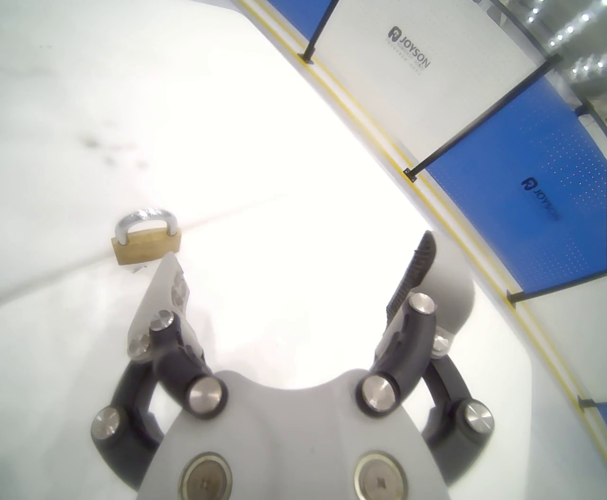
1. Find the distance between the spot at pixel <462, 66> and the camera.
147.5 centimetres.
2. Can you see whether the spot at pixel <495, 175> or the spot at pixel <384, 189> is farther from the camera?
The spot at pixel <495, 175>.
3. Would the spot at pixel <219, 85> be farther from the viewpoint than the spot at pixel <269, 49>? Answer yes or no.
No.
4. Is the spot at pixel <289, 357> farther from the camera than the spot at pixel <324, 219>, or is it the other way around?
The spot at pixel <324, 219>.
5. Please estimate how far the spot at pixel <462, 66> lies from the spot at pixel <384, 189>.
183.0 centimetres.
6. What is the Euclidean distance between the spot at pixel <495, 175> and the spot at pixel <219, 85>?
211.7 centimetres.
